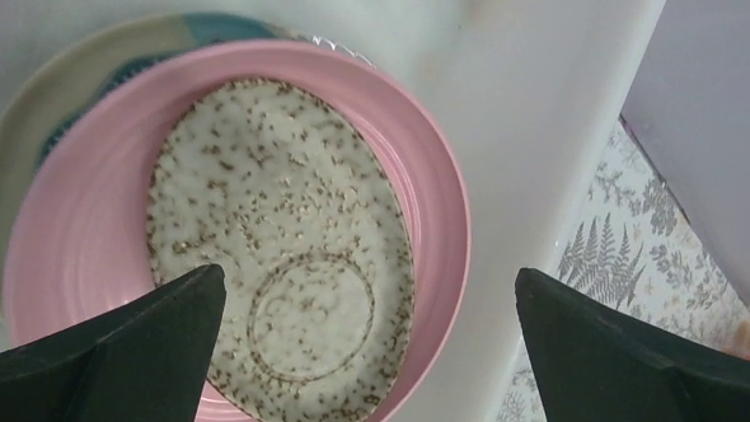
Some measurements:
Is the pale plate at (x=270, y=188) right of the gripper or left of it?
left
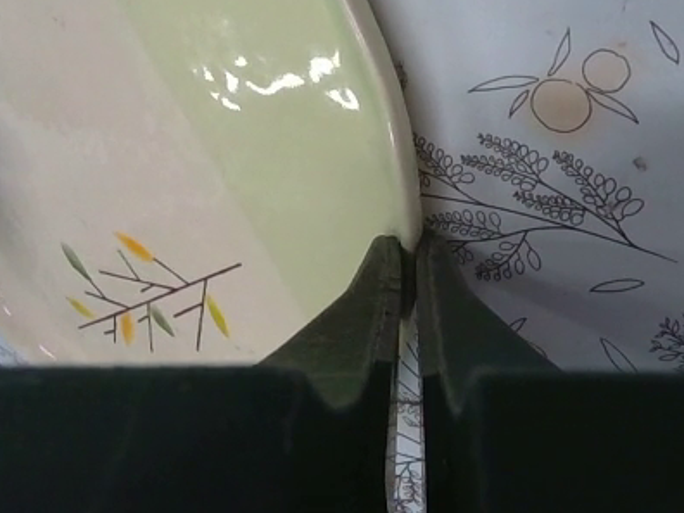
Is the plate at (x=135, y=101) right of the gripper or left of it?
left
